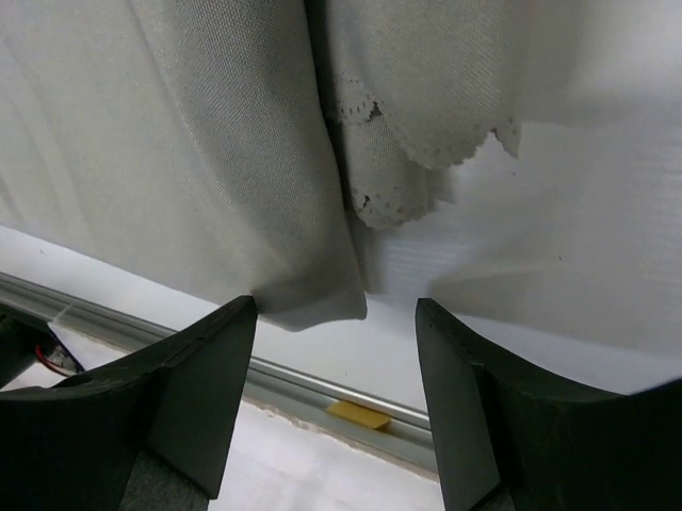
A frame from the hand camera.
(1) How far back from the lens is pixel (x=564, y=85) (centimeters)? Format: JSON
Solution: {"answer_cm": 9.2}
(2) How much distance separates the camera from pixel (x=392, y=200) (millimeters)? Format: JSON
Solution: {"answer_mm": 118}
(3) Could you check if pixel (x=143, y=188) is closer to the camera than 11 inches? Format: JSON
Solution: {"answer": true}
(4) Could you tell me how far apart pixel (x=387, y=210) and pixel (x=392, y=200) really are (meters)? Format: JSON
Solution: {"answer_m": 0.003}
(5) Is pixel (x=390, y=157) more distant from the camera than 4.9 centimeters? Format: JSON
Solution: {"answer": true}
